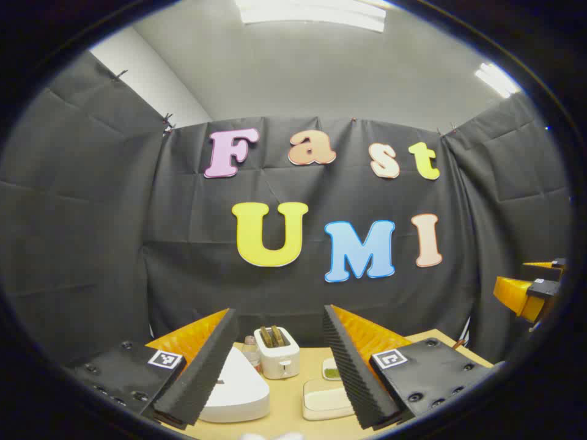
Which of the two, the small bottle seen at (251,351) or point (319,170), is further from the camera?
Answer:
Point (319,170).
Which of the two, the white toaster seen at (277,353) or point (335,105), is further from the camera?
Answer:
Point (335,105).
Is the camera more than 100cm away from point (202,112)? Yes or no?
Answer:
Yes.
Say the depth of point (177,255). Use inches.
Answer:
~34.7in.
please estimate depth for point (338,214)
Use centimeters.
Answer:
~95.3cm.
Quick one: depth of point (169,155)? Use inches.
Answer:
~40.3in.
